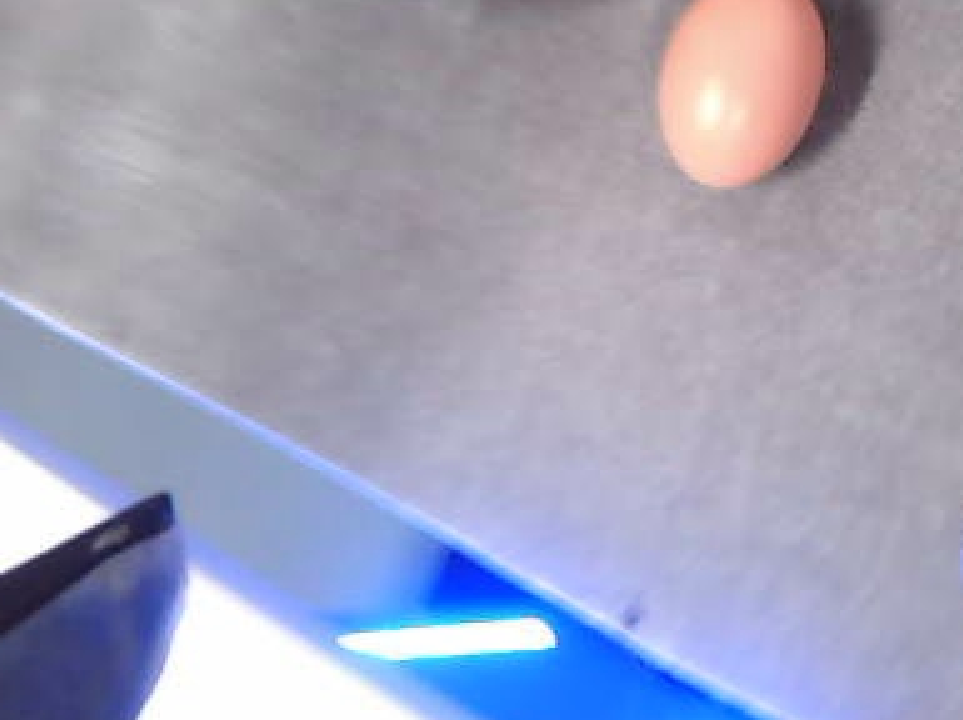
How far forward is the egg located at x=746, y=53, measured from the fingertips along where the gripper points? 0.174 m
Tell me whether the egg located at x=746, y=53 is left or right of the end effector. Right
